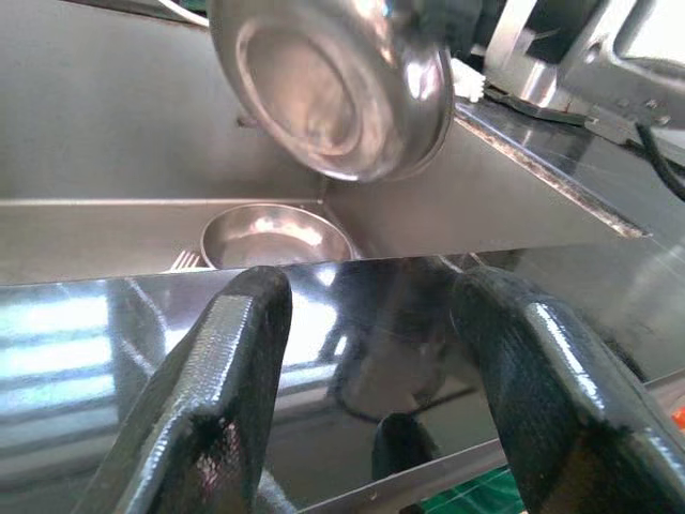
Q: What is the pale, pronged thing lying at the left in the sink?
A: It looks like a fork.
Q: Pick the farther one: point (491,329) or point (554,227).
A: point (554,227)
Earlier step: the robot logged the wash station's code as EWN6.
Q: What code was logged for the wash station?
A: EWN6
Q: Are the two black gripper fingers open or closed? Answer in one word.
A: Open
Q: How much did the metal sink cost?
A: Can't tell from the photo.
Q: The steel bowl @ (331,90) and point (476,186): which of them is farther from the lens?
A: point (476,186)
